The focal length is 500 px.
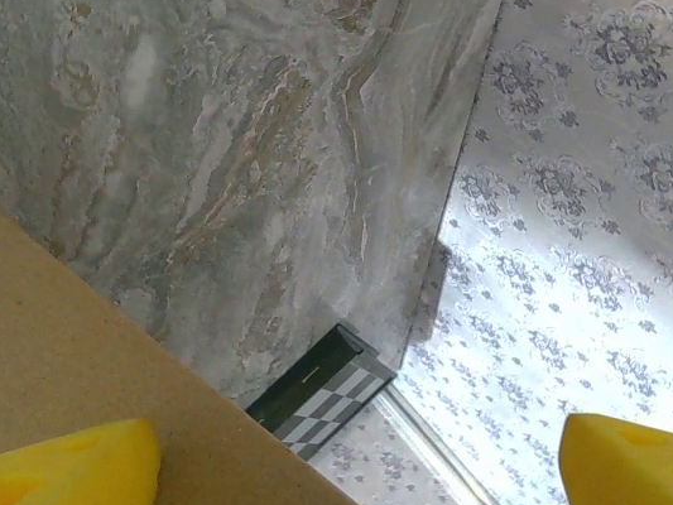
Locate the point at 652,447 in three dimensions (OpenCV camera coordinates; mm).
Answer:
(47, 29, 72)

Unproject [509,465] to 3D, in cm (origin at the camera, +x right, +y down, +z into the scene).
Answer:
(24.5, 30.2, 69.0)

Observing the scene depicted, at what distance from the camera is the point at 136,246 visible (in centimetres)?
28.1

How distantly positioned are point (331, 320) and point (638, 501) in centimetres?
45.3

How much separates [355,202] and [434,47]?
5.04 inches

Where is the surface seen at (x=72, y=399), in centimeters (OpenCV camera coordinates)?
(-5.2, 2.9, 9.7)

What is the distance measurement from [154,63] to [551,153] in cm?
28.9

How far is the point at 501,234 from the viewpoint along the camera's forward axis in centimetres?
46.5

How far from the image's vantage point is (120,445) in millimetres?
81

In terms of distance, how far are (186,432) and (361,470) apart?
0.823 meters

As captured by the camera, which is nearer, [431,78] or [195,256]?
[195,256]

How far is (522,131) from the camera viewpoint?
1.269 ft

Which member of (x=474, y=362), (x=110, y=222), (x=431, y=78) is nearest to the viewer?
(x=110, y=222)

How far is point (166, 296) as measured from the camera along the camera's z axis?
32.4 centimetres

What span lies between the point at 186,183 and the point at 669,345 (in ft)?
1.211

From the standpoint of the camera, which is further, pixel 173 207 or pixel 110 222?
pixel 173 207

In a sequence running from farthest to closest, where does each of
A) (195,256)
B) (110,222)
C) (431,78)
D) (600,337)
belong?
(600,337), (431,78), (195,256), (110,222)

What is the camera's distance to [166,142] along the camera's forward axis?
24.7 centimetres

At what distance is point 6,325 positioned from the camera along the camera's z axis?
106mm

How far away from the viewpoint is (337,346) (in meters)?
0.523

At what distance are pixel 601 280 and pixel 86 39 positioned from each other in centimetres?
38.6

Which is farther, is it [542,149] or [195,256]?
[542,149]

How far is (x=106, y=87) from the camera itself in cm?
21.0
